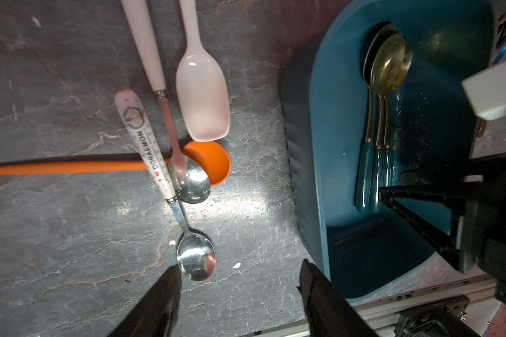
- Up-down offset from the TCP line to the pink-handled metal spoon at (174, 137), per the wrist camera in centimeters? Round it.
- 4 centimetres up
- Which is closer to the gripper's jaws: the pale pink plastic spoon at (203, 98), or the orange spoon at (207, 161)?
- the orange spoon
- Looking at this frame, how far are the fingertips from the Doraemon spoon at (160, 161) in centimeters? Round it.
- about 10 centimetres
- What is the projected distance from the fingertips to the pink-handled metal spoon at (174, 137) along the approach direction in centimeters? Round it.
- about 8 centimetres
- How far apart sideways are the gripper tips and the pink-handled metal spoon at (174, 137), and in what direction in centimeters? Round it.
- 5 centimetres left
